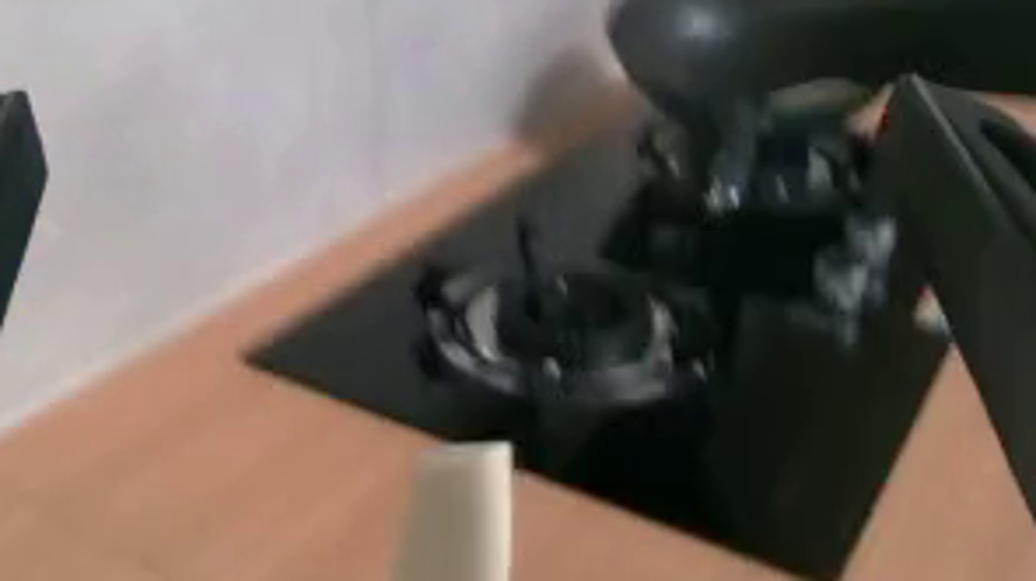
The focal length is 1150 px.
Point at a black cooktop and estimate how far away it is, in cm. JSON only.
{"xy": [729, 425], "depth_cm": 79.2}
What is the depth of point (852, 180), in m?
0.981
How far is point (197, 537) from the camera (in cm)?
67.3
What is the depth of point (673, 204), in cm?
102.7
